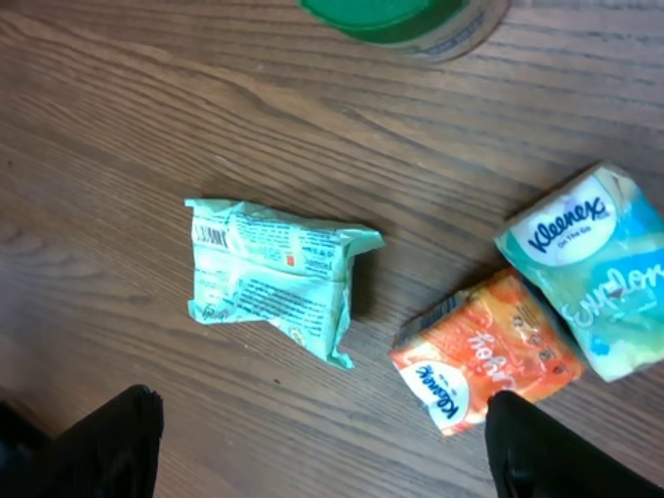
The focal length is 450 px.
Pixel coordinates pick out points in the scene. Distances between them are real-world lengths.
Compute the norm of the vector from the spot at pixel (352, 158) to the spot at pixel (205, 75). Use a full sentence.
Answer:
From the spot at pixel (352, 158) to the spot at pixel (205, 75) it is 3.9 inches.
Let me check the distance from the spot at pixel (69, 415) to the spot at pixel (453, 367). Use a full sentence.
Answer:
The 3D distance between the spot at pixel (69, 415) and the spot at pixel (453, 367) comes to 14.4 inches.
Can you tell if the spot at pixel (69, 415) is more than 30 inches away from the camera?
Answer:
no
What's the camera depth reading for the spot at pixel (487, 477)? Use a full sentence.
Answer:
The z-distance from the camera to the spot at pixel (487, 477) is 9.5 inches.
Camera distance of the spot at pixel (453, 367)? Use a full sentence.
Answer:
The estimated depth of the spot at pixel (453, 367) from the camera is 8.2 inches.
